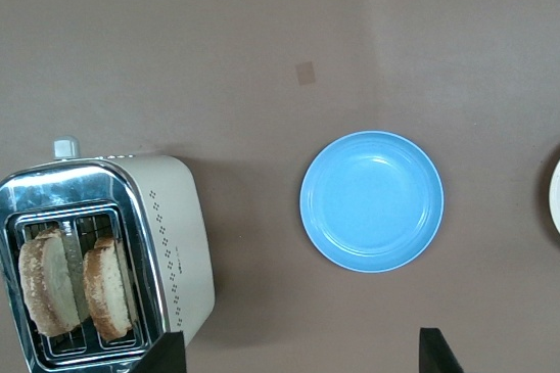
Prompt: are your jaws left of the toaster?
[A] No
[B] Yes
Response: [A] No

Prompt: After a forward step of 5.5 in, would the gripper's fingertips sit beyond the toaster?
[A] No
[B] Yes
Response: [A] No

Prompt: To reach the toaster, which way would the blue plate located at (371, 194) need to slide across the image, right or left?
[A] left
[B] right
Response: [A] left

